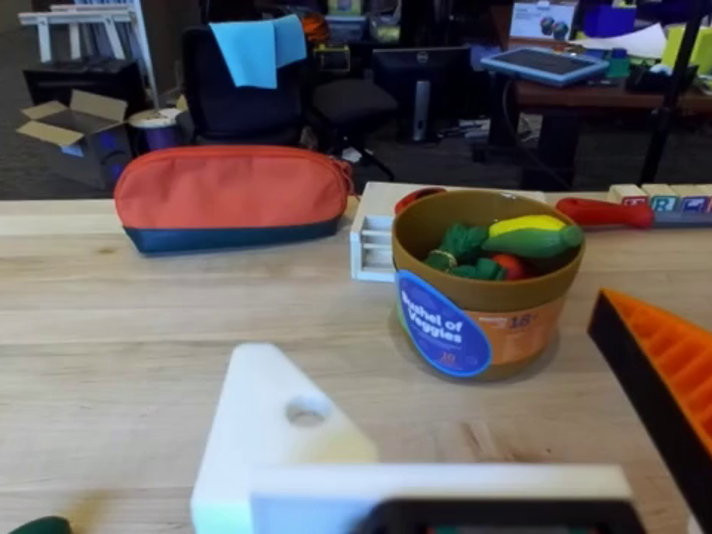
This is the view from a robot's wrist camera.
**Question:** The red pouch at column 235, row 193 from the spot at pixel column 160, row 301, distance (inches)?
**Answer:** About 5.2 in.

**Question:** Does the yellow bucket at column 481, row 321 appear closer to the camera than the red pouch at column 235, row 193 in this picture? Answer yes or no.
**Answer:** Yes

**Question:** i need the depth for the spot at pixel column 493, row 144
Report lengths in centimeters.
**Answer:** Somewhere near 282.6 cm.

